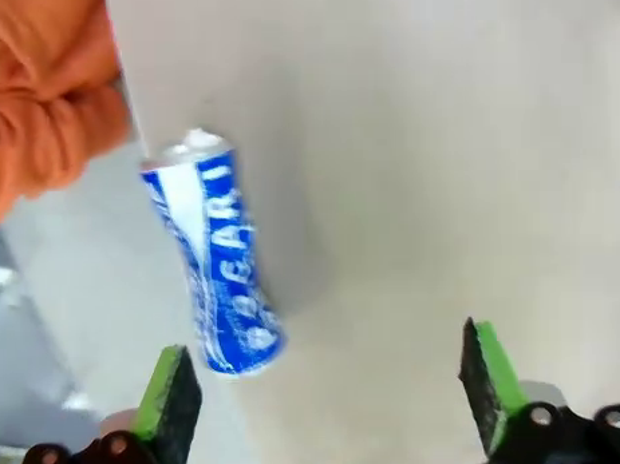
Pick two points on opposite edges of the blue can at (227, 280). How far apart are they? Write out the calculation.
Actual size ≈ 13.8 cm
Endpoints: (179, 141), (258, 370)
Size in the image = √((258 - 179)² + (370 - 141)²) = 242 px
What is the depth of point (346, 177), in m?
0.27
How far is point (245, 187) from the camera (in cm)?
28.0
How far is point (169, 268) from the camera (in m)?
1.33
